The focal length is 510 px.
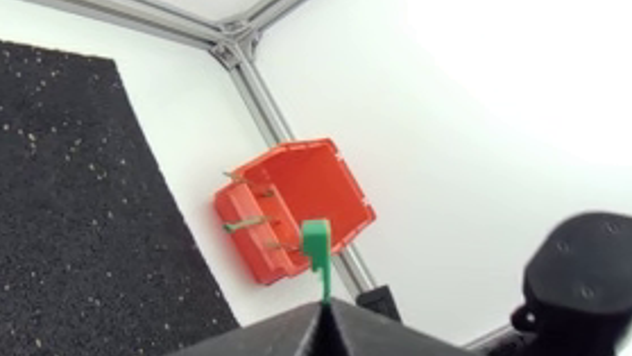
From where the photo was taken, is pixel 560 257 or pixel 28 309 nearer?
pixel 560 257

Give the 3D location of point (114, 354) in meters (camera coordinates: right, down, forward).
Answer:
(-0.162, 0.142, 0.373)

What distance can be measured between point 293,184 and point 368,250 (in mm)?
199

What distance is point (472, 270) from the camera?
839 mm

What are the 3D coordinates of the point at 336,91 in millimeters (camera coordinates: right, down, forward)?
(36, -153, 903)

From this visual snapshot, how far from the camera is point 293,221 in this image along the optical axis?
0.809 m

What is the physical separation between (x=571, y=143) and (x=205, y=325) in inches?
24.94

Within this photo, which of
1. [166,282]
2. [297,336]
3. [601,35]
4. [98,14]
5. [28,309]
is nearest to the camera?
[297,336]

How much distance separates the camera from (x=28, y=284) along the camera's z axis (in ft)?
1.100

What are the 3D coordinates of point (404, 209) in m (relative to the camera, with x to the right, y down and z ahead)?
(0.152, 0.055, 0.875)

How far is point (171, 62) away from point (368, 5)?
36.0cm

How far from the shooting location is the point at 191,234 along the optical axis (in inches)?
21.83

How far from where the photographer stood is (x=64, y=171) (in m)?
0.430

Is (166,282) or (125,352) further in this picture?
(166,282)

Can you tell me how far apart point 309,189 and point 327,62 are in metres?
0.252

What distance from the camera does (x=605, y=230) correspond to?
0.206 m

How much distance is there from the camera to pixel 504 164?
0.812m

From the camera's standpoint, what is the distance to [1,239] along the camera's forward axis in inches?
13.09

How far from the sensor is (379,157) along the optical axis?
0.885 meters

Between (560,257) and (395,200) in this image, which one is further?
(395,200)

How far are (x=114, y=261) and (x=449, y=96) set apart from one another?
61.1cm

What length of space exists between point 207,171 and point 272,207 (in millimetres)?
133

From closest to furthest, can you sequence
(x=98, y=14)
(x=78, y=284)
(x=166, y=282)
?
1. (x=78, y=284)
2. (x=166, y=282)
3. (x=98, y=14)
